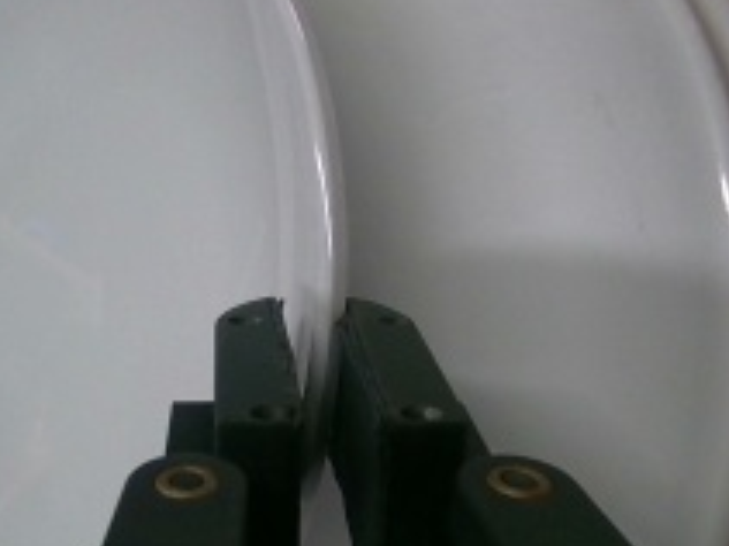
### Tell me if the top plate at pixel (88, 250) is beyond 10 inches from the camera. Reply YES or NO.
NO.

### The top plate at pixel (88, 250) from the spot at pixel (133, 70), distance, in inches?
Roughly 1.9 inches.

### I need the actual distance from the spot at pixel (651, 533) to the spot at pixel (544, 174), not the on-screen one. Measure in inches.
Roughly 1.8 inches.

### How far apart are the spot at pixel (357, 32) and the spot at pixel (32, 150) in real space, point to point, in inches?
Roughly 4.2 inches.

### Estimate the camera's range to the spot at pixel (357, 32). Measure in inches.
Roughly 5.8 inches.

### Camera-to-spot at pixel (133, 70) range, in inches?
Roughly 7.2 inches.

